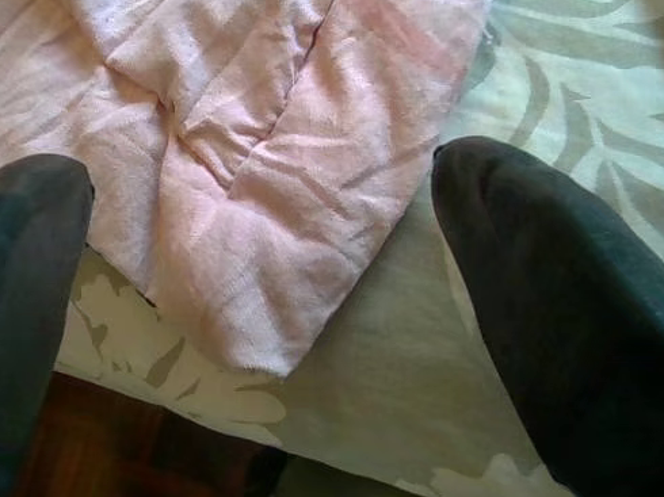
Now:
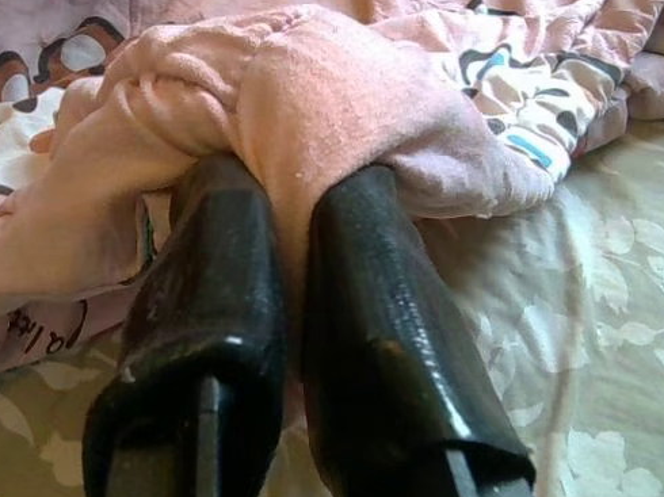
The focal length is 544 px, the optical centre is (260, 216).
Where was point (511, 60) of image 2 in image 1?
out of view
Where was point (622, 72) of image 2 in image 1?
out of view
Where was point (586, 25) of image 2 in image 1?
out of view
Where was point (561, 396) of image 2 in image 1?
out of view
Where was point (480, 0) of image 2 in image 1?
out of view
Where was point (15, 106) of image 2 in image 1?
out of view
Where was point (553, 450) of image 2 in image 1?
out of view
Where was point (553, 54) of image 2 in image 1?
out of view
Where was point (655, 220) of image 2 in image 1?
out of view
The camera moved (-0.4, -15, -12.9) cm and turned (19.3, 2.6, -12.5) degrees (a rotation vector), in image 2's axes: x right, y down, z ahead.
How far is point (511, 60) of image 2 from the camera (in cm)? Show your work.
Same point in image 1: out of view, so can't triangulate
Depth ≈ 42.7 cm
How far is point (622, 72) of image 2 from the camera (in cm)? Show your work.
Same point in image 1: out of view, so can't triangulate
Depth ≈ 41.4 cm
